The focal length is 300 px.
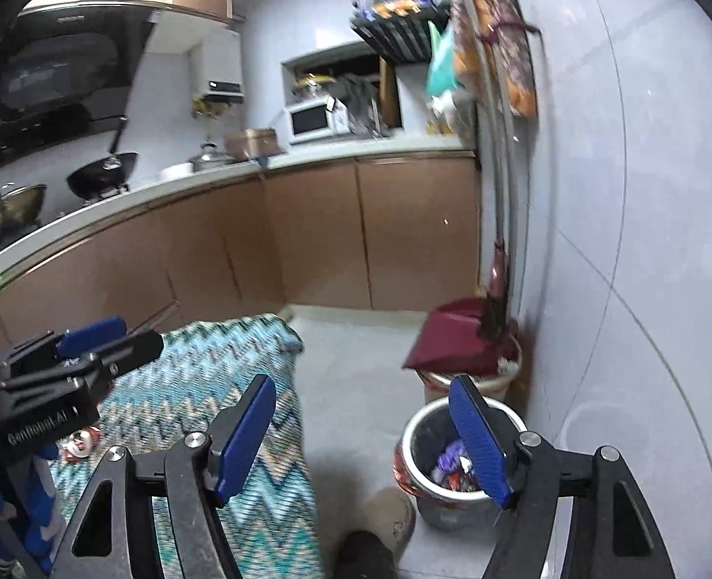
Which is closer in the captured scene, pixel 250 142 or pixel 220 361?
pixel 220 361

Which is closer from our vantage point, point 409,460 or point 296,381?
point 409,460

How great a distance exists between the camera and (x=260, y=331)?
0.536 metres

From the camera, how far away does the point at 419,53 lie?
1109 millimetres

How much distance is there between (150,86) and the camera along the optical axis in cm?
102.6

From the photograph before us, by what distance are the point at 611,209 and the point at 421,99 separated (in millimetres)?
1405

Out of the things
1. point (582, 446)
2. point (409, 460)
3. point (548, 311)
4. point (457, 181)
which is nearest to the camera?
point (582, 446)

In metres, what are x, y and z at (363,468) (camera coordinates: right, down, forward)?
(0.019, 0.491, 0.722)

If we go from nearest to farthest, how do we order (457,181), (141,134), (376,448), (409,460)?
(409,460)
(376,448)
(457,181)
(141,134)

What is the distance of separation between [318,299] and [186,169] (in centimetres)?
92.9

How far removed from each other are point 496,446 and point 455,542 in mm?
690

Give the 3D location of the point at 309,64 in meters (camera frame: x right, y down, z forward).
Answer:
(-0.316, -1.499, 1.564)

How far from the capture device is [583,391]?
315 mm

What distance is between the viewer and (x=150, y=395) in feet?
1.277

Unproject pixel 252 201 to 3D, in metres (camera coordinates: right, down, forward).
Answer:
(-0.446, -0.383, 1.207)

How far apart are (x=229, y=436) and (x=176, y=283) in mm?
971

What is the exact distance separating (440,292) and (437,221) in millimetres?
298

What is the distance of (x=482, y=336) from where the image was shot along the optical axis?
1.815 ft

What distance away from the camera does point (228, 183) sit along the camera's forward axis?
1.053m

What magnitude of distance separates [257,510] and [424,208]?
3.442 ft

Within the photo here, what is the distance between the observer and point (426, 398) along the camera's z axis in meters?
0.751

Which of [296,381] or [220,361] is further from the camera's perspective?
[296,381]

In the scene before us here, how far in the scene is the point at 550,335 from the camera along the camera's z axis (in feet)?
1.727
